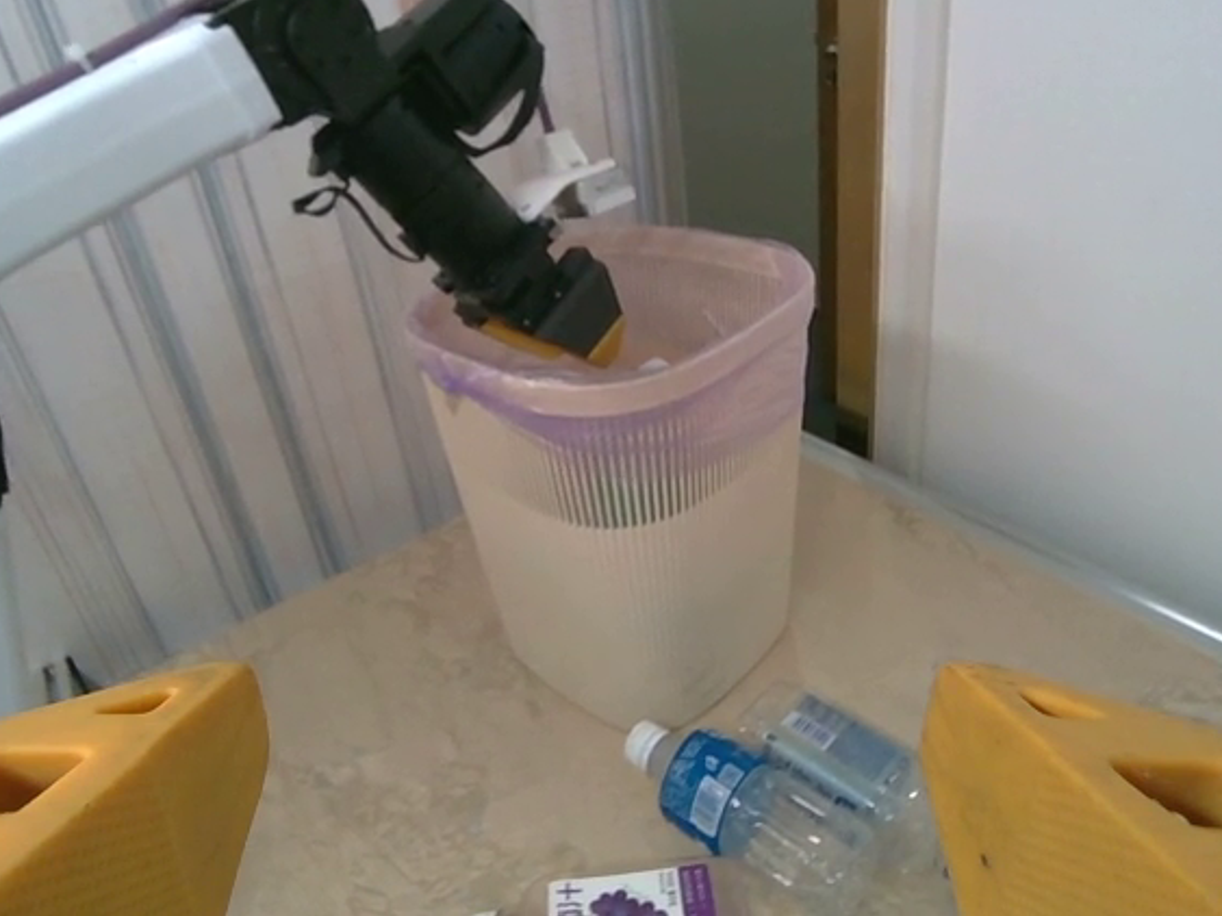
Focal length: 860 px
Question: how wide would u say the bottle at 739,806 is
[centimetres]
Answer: ~5.9 cm

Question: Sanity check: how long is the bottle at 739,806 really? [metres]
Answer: ~0.163 m

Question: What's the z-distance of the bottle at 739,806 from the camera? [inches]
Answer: ~19.8 in

